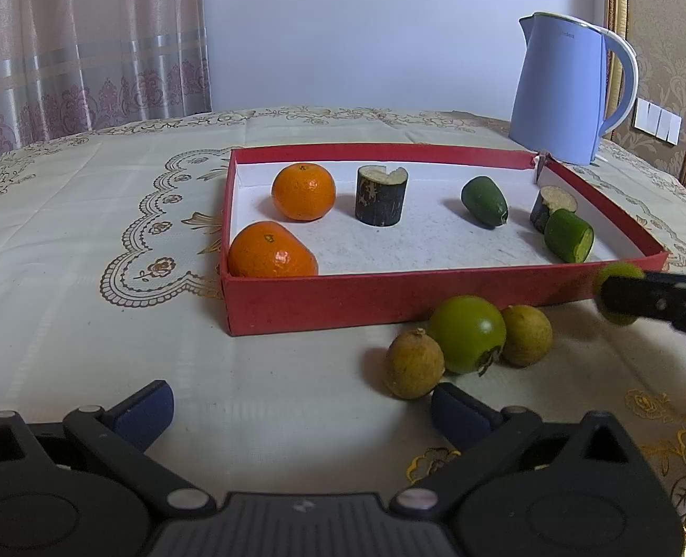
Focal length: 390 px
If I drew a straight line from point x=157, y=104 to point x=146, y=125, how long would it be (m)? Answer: About 0.649 m, straight-line.
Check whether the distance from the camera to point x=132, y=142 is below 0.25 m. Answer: no
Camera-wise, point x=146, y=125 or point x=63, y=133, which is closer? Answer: The nearer one is point x=146, y=125.
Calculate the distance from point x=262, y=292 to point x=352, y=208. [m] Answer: Approximately 0.146 m.
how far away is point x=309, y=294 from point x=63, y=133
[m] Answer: Roughly 0.938 m.
